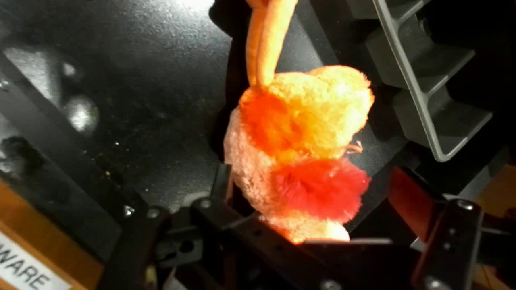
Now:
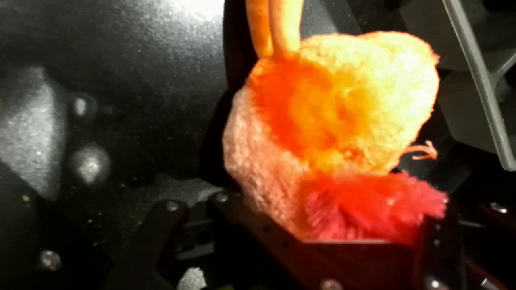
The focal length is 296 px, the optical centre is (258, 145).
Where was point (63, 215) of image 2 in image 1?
[128, 187]
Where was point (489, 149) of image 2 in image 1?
[427, 146]
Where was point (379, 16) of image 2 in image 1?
[351, 47]
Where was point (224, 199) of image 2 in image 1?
on the gripper
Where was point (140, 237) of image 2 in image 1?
on the gripper
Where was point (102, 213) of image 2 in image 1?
[153, 186]
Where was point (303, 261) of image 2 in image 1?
on the gripper
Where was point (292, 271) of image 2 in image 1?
on the gripper
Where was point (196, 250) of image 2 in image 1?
on the gripper
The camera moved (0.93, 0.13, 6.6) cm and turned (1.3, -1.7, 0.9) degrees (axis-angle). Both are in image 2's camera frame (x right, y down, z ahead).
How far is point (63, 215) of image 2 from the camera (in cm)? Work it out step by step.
Match in image 1: (128, 187)
Lens distortion: small
With the camera's turn undone = (128, 187) rotated by (-1.3, 1.7, -0.9) degrees = (139, 195)
Disparity in x = 139 − 63 = 76 px
Pixels from centre = 139 − 258 = -119 px
Depth = (focal length × move right − pixels from centre × move ahead) / disparity = (296 × 0.93 − (-119) × 6.6) / 76 = (275.28 − (-785.4)) / 76 = 1060.68 / 76 = 14.0 cm
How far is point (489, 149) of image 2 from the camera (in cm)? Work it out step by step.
Match in image 1: (427, 146)
Lens distortion: small
With the camera's turn undone = (427, 146) rotated by (-1.3, 1.7, -0.9) degrees = (439, 150)
Disparity in x = 439 − 489 = -50 px
Pixels from centre = 439 − 258 = 181 px
Depth = (focal length × move right − pixels from centre × move ahead) / disparity = (296 × 0.93 − 181 × 6.6) / (-50) = (275.28 − 1194.6) / (-50) = -919.32 / (-50) = 18.4 cm
